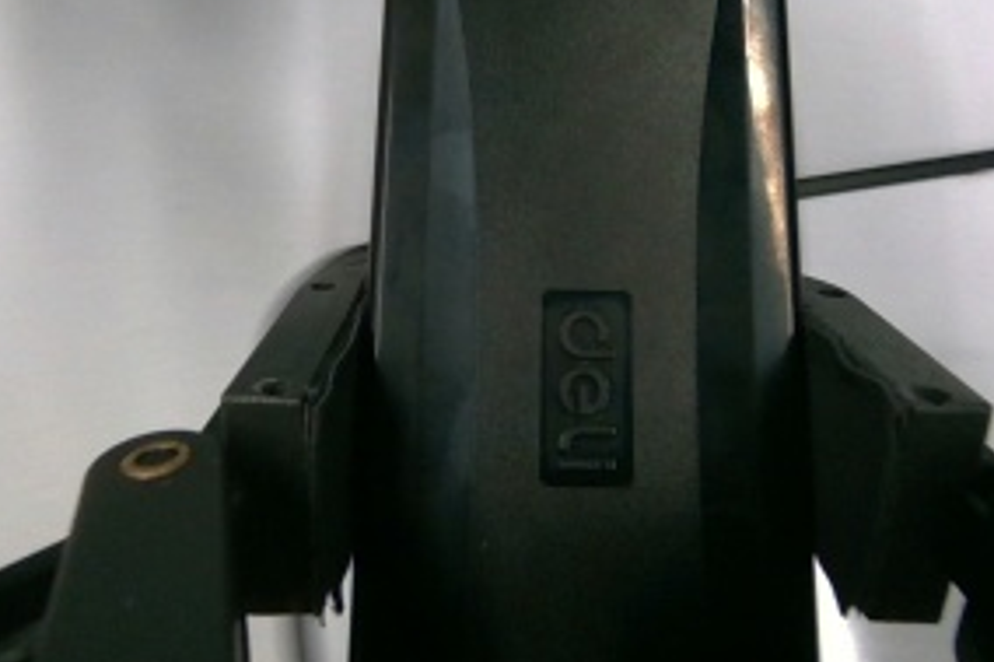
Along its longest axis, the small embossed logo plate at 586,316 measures 19 millimeters.
